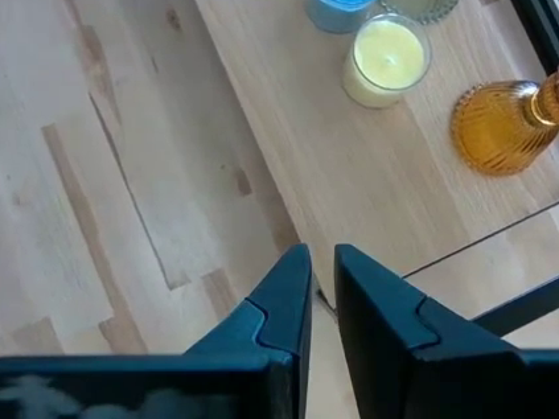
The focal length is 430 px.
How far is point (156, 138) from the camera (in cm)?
33.6
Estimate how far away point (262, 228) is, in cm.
33.5
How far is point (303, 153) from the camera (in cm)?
29.7
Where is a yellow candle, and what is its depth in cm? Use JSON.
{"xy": [387, 62], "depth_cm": 27.2}
